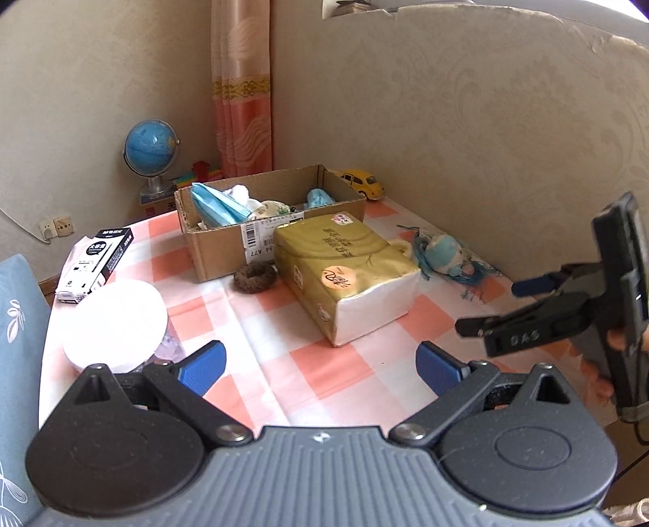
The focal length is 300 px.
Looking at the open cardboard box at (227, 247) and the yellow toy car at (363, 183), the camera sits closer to the open cardboard box.
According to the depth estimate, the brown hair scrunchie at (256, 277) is 13.7 inches from the camera.
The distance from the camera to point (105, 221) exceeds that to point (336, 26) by 22.9 inches.
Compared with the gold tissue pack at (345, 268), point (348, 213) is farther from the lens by 3.4 inches.
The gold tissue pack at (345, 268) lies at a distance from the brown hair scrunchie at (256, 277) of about 5.0 inches.
